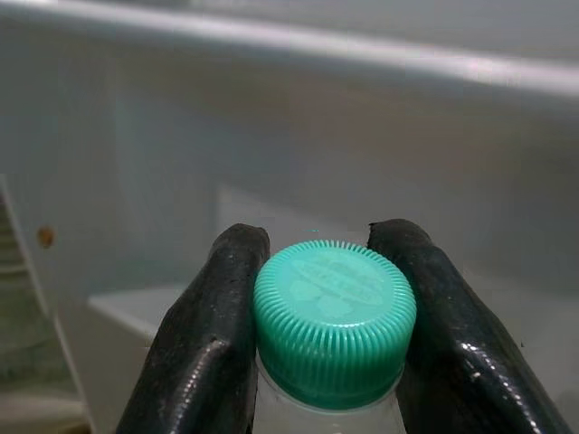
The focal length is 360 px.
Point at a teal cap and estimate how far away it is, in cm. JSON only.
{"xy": [334, 321], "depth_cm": 6.0}
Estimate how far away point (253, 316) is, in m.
0.065
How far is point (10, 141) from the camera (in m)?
0.215
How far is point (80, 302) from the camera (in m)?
0.285
